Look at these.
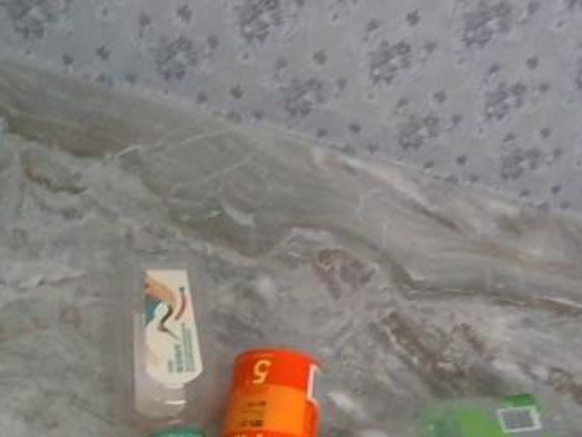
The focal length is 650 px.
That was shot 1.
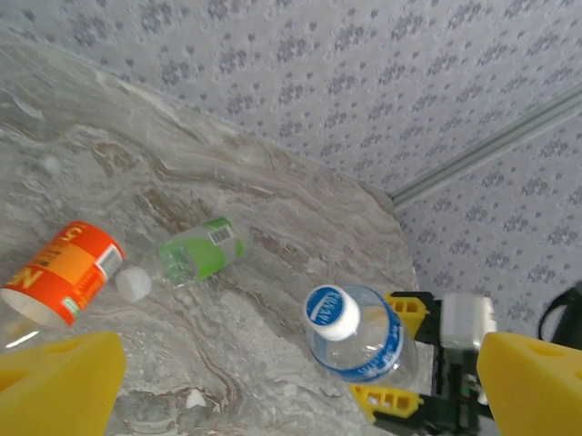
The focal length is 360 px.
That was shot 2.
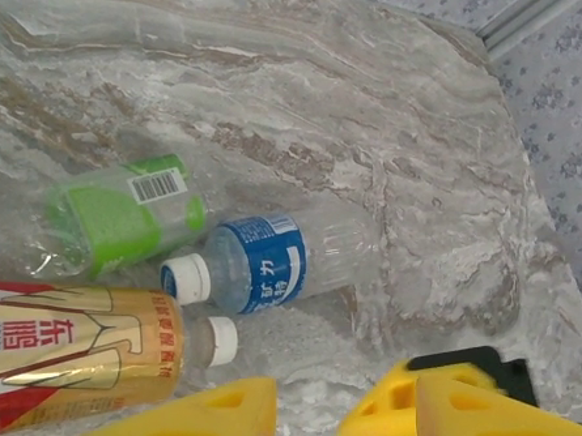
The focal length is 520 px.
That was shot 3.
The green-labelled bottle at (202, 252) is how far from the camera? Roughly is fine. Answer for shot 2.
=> approx. 38 cm
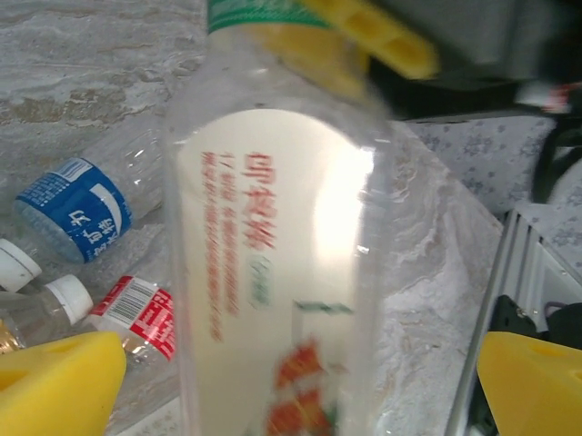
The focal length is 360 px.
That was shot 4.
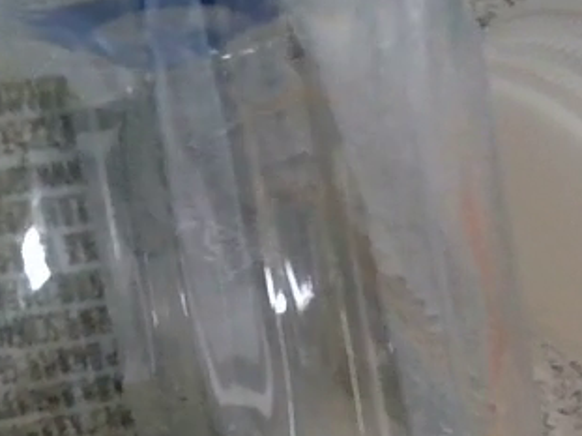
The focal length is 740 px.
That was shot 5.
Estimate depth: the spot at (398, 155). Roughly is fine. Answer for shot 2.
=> approx. 82 cm
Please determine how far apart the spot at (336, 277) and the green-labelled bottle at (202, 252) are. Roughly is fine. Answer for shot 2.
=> approx. 30 cm
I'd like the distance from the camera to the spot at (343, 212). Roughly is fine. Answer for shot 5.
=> approx. 10 cm
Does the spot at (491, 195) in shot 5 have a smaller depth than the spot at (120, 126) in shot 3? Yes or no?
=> yes
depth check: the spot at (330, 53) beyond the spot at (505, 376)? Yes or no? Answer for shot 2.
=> yes
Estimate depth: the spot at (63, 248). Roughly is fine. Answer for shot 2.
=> approx. 29 cm
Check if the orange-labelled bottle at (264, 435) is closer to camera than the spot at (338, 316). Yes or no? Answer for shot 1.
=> yes
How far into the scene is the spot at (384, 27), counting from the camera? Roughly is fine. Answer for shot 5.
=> approx. 10 cm
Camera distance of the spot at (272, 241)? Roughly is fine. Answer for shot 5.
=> approx. 10 cm
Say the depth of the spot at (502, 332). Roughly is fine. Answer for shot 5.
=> approx. 11 cm
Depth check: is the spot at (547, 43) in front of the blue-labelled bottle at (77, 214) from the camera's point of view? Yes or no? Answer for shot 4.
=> yes
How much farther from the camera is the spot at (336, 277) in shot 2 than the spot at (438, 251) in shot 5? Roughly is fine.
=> 51 cm
